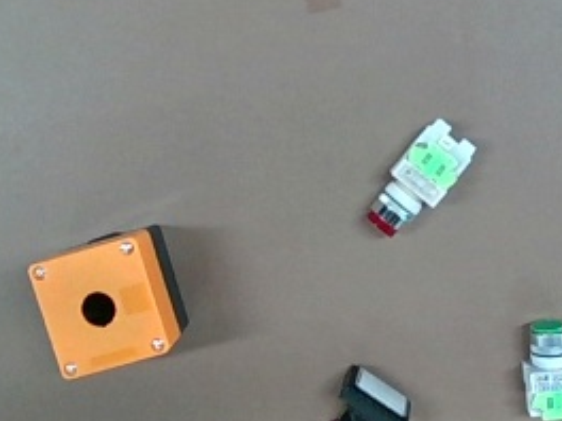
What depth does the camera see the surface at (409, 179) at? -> 53.7 centimeters
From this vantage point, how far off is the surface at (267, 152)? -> 56.9 centimeters
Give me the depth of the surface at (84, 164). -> 58.2 centimeters
